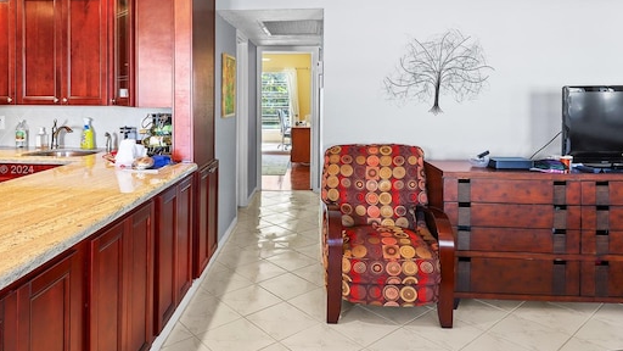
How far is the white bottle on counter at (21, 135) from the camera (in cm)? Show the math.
Endpoints: (22, 119), (22, 148)
Real size ≈ 24.7 cm
Size in pixels = 148 - 119 = 29 px
Focal length ≈ 530 px
Distance = focal length · real size / size in pixels = 530 · 24.7 / 29 = 451.4 cm
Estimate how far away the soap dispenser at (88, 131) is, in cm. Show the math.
Endpoints: (88, 117), (88, 150)
Real size ≈ 27.7 cm
Size in pixels = 150 - 117 = 33 px
Distance = focal length · real size / size in pixels = 530 · 27.7 / 33 = 444.9 cm
